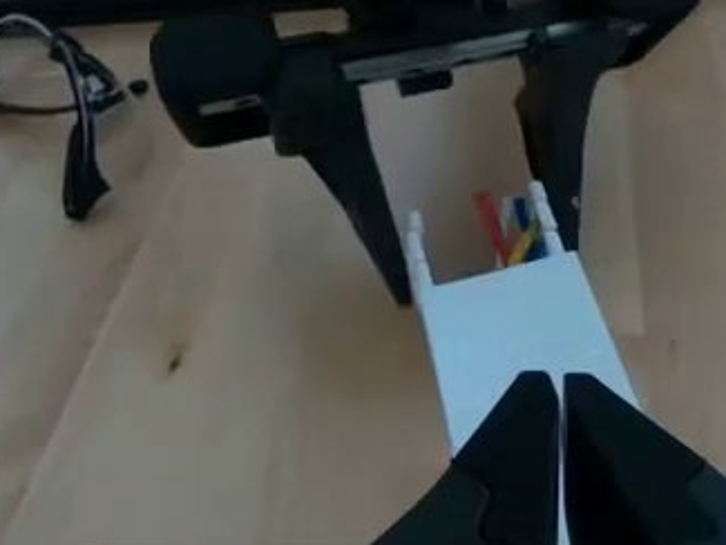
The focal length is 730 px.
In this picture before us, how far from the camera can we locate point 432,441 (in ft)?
0.809

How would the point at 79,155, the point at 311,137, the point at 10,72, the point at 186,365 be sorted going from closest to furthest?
the point at 311,137 → the point at 186,365 → the point at 79,155 → the point at 10,72

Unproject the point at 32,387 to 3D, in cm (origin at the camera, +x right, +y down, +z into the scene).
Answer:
(-12.5, 4.4, 30.4)

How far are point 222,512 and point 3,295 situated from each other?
0.511 ft

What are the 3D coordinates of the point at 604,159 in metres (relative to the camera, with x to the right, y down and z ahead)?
(0.105, -0.049, 0.308)

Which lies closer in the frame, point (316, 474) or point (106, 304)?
point (316, 474)

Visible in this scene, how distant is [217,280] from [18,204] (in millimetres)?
126

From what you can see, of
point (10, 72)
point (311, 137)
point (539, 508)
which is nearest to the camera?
point (539, 508)

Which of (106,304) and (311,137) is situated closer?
(311,137)

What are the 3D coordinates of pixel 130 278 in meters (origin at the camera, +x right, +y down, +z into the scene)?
(-0.096, 0.002, 0.330)

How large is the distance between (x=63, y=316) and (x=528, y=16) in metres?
0.221

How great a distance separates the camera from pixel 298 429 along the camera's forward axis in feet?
0.861

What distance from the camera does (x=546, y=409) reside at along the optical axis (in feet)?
0.289

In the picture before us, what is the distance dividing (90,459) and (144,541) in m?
0.041

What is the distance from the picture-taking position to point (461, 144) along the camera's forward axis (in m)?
0.336

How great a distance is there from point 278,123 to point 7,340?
16.1 centimetres

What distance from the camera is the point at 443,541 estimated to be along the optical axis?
6.1 cm

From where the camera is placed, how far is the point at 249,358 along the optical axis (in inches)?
11.31

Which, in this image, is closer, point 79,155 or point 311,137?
point 311,137

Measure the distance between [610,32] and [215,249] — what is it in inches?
7.26

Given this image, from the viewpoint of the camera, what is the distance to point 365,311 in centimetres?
28.8

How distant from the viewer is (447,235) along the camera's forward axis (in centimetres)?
30.2

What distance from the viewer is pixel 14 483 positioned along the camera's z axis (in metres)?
0.278
